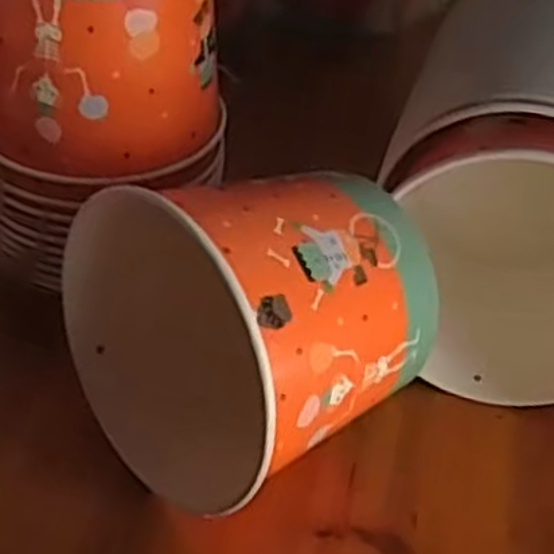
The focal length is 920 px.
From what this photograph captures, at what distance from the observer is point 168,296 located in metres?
0.419

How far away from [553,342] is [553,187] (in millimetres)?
103

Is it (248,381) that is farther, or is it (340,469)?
(340,469)

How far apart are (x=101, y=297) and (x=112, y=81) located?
12.5 cm

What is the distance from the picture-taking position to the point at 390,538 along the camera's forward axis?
473 millimetres

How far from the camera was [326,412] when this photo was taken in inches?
16.78

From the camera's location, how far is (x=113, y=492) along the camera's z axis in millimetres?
482

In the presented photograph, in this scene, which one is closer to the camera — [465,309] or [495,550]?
[495,550]

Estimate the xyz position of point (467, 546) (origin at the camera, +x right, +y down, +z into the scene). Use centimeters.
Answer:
(9.8, 14.0, 47.6)

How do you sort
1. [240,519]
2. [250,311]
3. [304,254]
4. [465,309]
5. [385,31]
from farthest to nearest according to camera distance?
1. [385,31]
2. [465,309]
3. [240,519]
4. [304,254]
5. [250,311]

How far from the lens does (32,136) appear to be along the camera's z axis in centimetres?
53.5

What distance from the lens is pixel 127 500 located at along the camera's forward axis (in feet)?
1.576

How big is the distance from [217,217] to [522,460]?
242 mm

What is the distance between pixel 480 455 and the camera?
0.528m

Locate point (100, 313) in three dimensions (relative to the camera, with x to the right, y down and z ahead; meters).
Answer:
(-0.094, 0.020, 0.486)

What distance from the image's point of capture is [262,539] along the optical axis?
1.515 ft

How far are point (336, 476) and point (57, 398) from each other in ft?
0.544

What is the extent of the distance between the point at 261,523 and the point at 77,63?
0.266 m

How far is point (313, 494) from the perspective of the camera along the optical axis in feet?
1.597

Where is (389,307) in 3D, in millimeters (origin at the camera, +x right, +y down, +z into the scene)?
(54, 15, 449)

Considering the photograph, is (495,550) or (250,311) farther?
(495,550)

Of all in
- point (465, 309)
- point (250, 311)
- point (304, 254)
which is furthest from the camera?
point (465, 309)

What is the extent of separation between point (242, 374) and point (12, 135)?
0.242 meters
